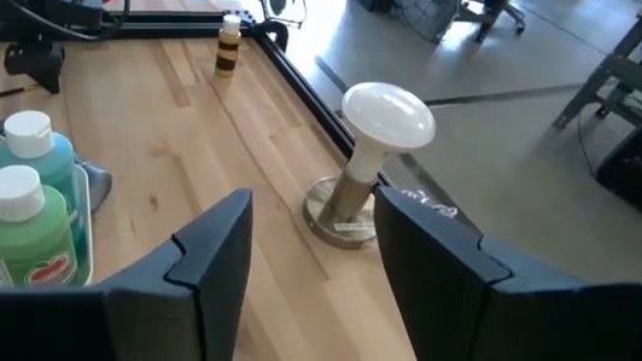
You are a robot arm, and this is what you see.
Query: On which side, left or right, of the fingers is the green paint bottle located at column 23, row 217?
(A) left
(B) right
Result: (A) left
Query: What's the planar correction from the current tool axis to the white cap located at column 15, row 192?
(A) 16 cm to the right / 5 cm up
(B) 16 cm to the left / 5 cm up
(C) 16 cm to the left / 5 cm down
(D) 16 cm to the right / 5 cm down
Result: (C) 16 cm to the left / 5 cm down
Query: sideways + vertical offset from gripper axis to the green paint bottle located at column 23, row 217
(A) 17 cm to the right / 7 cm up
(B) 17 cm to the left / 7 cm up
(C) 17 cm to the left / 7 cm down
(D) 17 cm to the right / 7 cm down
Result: (C) 17 cm to the left / 7 cm down
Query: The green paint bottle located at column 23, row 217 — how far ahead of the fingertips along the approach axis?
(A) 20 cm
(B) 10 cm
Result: (B) 10 cm
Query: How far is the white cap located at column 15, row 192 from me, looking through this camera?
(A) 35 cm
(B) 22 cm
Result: (B) 22 cm
